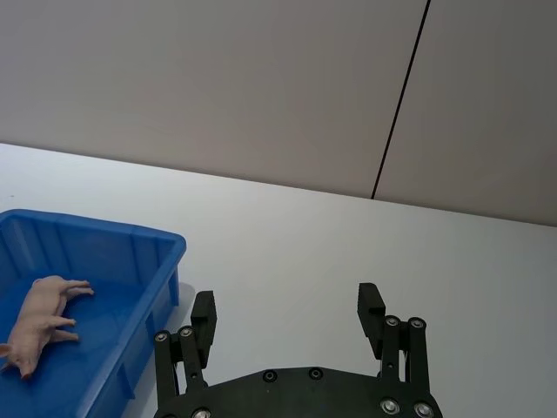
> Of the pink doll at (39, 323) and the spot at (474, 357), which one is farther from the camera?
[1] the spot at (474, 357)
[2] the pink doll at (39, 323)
1
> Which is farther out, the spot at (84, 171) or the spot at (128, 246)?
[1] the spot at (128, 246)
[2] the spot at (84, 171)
2
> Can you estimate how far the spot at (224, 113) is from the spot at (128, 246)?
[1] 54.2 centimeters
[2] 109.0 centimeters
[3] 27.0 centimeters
3
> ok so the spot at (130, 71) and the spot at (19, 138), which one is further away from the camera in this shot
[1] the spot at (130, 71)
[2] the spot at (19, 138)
2
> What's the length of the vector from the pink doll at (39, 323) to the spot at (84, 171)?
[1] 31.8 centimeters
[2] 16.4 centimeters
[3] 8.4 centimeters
1
